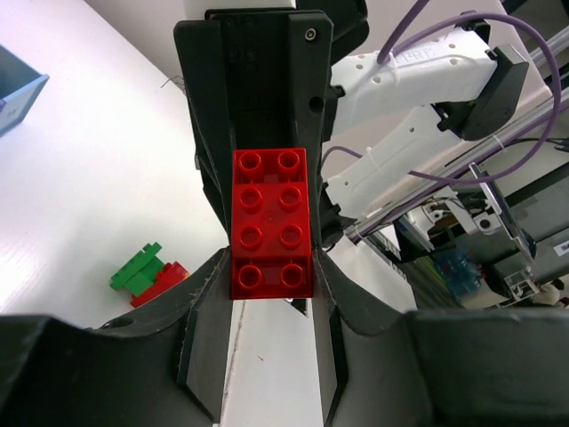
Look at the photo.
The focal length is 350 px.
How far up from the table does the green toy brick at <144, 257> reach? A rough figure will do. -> ~61 mm
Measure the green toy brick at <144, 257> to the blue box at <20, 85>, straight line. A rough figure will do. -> ~233 mm
